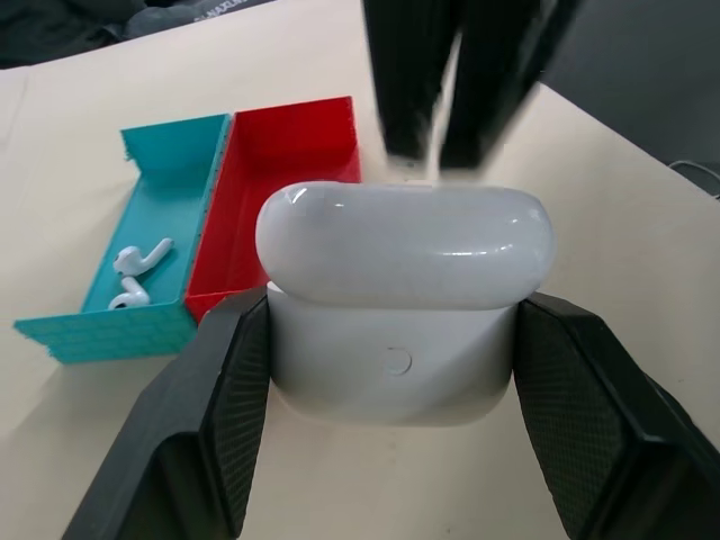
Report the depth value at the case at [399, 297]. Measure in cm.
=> 7.9
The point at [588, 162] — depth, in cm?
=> 32.6
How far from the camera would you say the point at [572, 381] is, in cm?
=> 7.0
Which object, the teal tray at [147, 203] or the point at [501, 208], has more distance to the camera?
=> teal tray at [147, 203]
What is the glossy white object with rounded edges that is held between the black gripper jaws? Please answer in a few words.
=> An earbud charging case
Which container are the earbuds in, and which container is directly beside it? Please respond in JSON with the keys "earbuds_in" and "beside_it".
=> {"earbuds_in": "teal tray", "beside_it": "red tray"}
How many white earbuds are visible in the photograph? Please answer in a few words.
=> Two earbuds
